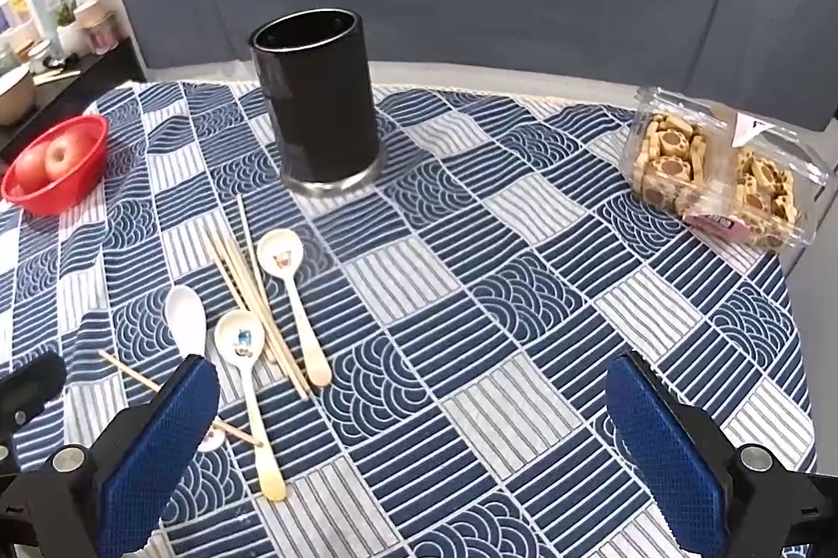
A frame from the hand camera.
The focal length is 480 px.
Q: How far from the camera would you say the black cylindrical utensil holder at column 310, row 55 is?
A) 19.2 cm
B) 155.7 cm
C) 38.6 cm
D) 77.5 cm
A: C)
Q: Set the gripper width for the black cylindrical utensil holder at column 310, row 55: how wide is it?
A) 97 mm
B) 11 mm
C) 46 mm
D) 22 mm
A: A)
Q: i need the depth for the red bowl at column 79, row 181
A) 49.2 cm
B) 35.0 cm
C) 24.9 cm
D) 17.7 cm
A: A)
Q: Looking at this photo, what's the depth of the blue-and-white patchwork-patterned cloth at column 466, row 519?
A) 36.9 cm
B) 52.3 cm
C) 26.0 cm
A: C)
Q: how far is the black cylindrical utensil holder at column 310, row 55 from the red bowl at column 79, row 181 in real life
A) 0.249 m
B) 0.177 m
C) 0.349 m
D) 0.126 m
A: C)
